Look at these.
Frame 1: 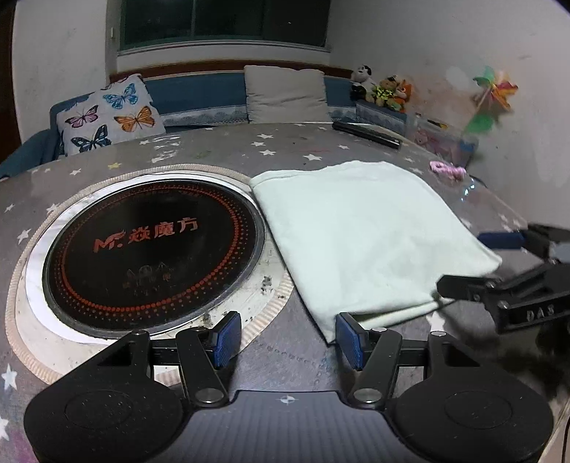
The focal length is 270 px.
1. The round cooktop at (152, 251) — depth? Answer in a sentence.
The distance from the camera to the round cooktop at (152, 251) is 229 mm.
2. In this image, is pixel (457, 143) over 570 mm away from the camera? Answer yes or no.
yes
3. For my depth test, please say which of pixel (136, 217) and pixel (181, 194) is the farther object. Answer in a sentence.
Between pixel (181, 194) and pixel (136, 217), the one that lies farther from the camera is pixel (181, 194).
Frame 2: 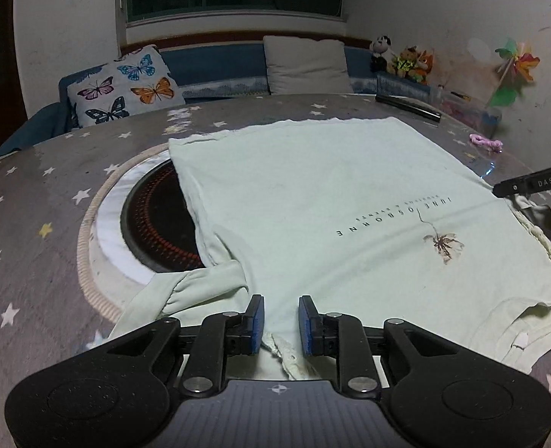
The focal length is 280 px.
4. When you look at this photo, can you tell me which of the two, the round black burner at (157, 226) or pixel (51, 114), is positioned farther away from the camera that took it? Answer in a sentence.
Comparing pixel (51, 114) and the round black burner at (157, 226), the more distant object is pixel (51, 114).
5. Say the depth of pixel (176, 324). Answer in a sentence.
The scene depth at pixel (176, 324) is 94 mm.
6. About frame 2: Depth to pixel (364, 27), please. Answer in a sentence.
Pixel (364, 27) appears at a camera distance of 2082 mm.
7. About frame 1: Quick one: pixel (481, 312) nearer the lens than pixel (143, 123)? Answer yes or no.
yes
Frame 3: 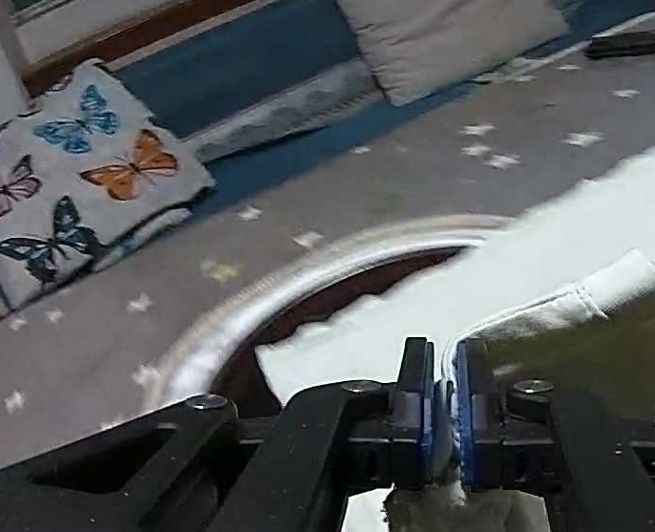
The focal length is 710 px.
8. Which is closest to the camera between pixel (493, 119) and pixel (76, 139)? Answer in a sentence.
Weighing pixel (493, 119) against pixel (76, 139) for camera distance, the nearer is pixel (493, 119).
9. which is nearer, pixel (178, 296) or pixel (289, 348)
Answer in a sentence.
In this photo, of pixel (178, 296) and pixel (289, 348), the one closer to the camera is pixel (289, 348).
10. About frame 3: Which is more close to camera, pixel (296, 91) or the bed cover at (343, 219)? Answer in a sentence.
Between the bed cover at (343, 219) and pixel (296, 91), the nearer to the camera turns out to be the bed cover at (343, 219).
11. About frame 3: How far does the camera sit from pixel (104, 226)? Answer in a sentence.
Measured from the camera, pixel (104, 226) is 1627 mm away.
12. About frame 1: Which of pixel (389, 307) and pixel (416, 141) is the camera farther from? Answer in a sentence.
As for pixel (389, 307) and pixel (416, 141), the farther away is pixel (416, 141).
